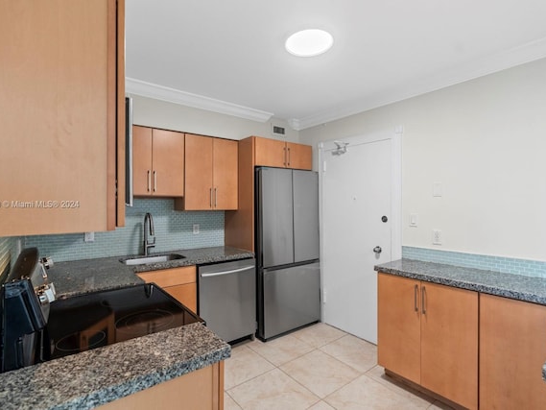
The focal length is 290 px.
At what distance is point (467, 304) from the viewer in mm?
1934

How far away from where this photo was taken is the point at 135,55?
2138mm

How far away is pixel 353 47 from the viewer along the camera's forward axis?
80.5 inches

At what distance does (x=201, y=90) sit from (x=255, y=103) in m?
0.60

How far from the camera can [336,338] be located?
3136 millimetres

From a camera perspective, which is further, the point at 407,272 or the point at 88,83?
the point at 407,272

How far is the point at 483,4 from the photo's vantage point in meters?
1.63

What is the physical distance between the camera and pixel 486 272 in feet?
7.28

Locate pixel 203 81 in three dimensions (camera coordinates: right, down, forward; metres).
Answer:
(-0.62, -1.10, 2.60)

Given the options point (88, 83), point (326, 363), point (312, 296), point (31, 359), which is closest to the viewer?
point (88, 83)

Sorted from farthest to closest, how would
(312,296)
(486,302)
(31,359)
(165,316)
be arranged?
(312,296), (486,302), (165,316), (31,359)

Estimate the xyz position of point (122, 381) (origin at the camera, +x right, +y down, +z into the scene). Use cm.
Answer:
(-42, 50, 81)

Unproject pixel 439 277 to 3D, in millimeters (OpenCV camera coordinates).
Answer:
(1151, 500, 2075)

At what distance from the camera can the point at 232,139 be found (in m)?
3.31

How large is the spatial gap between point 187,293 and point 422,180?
231cm

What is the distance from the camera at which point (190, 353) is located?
38.2 inches

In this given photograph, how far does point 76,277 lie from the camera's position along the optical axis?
197 centimetres

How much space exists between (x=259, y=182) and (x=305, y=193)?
25.8 inches

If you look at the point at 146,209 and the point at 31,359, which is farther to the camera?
the point at 146,209

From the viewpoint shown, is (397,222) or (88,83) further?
(397,222)

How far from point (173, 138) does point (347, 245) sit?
2127 millimetres

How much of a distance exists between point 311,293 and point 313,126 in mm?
2032

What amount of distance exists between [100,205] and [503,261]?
2613 millimetres
